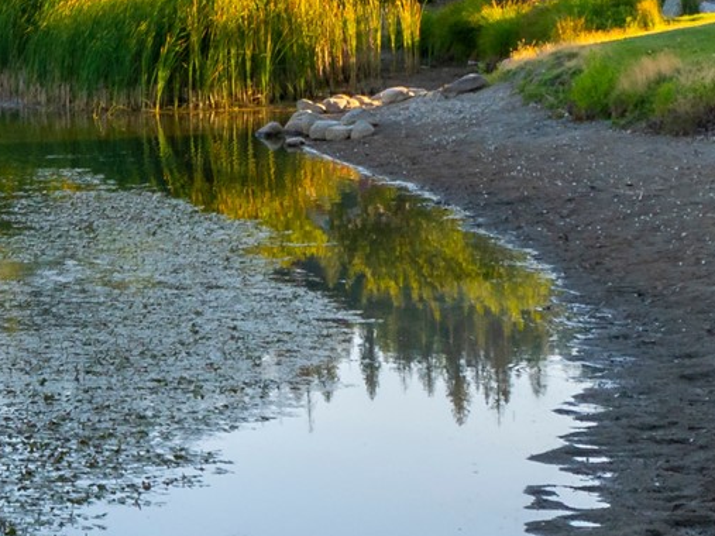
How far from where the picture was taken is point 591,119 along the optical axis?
23.9 meters

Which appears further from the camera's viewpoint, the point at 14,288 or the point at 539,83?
the point at 539,83

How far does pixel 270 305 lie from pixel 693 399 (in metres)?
4.49

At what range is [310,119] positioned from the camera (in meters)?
29.0

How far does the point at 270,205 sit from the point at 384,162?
353cm

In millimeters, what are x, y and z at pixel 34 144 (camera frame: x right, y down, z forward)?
(-4553, -1739, 28132)

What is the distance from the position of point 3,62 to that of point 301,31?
5.50 m

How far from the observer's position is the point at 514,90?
27204 mm

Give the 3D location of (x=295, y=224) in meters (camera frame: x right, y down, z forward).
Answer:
(-0.63, -0.44, 20.22)

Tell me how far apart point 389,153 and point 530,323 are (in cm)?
1123

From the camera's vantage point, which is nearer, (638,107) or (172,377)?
(172,377)

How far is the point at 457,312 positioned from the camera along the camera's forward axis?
1534 centimetres

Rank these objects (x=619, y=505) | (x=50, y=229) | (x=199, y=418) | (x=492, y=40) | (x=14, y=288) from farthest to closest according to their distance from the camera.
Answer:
(x=492, y=40), (x=50, y=229), (x=14, y=288), (x=199, y=418), (x=619, y=505)

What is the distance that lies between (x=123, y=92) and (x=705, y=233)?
17322mm

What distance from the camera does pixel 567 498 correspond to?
396 inches

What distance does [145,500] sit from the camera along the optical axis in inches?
402

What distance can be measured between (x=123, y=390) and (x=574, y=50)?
1615cm

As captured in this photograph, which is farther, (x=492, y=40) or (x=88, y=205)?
(x=492, y=40)

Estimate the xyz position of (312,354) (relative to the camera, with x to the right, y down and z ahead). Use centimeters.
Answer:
(-31, 60, 1374)

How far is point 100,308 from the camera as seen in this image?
1537 centimetres

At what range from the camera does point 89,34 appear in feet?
109

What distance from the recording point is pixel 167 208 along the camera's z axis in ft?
70.8

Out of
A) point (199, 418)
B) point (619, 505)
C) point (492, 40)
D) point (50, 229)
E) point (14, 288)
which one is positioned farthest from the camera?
point (492, 40)
